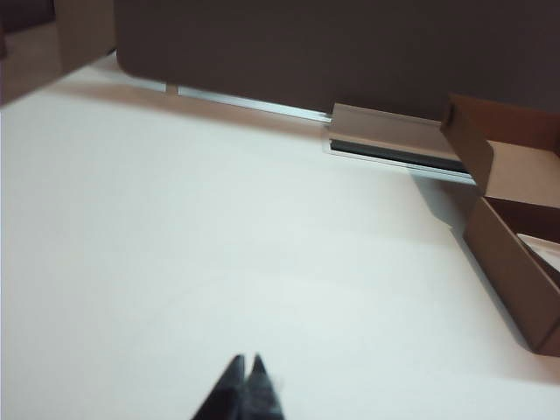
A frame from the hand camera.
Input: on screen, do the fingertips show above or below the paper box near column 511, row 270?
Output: In the picture, the fingertips are below the paper box near column 511, row 270.
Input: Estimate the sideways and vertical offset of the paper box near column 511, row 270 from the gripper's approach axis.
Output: Shift 24.4 cm right and 18.1 cm down.
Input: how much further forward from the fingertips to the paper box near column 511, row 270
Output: That'd be 27.7 cm.
